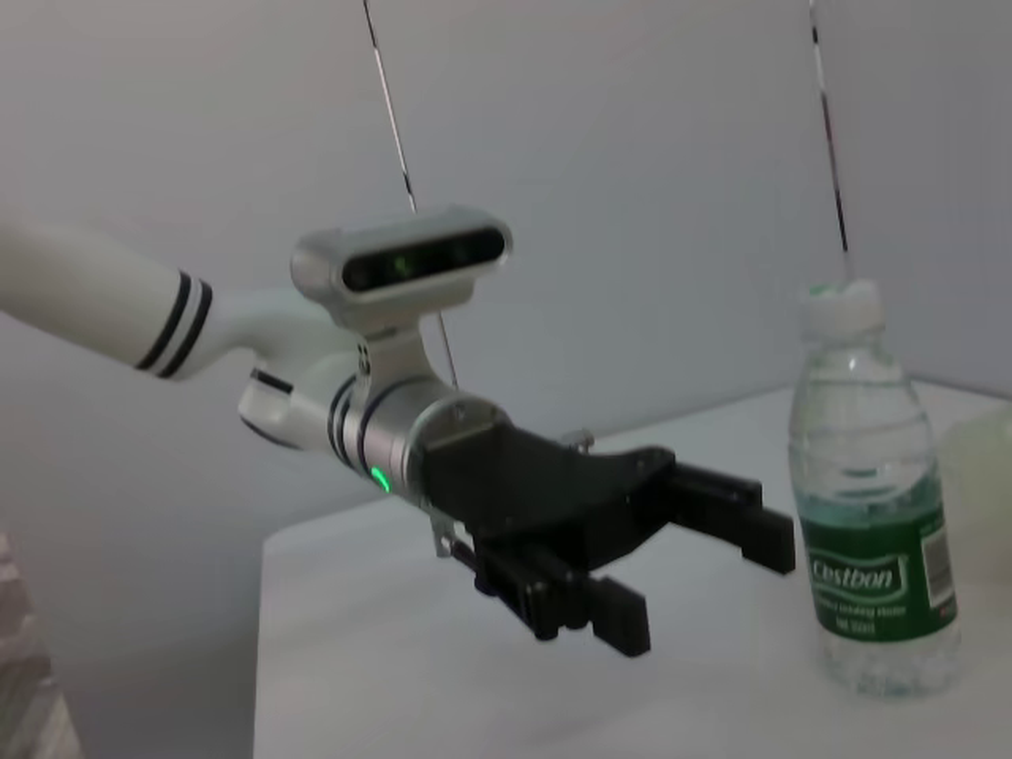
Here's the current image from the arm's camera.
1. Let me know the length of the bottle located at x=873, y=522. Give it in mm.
175 millimeters
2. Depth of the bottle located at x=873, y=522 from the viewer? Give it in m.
0.392 meters
